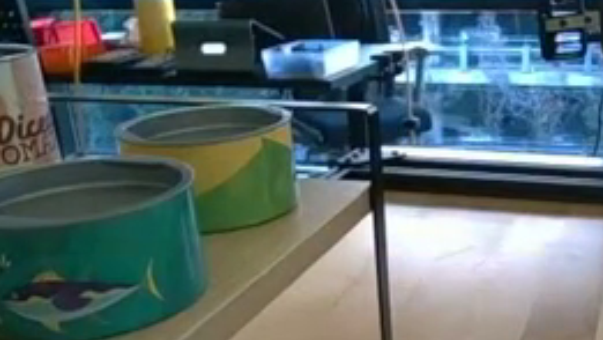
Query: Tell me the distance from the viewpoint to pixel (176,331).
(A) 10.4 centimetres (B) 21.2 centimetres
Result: (B)
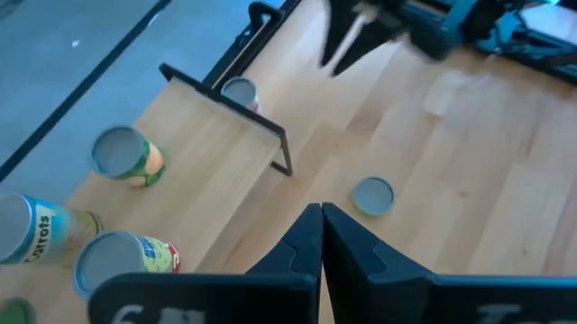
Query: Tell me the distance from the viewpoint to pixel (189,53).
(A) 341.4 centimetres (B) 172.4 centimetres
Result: (B)
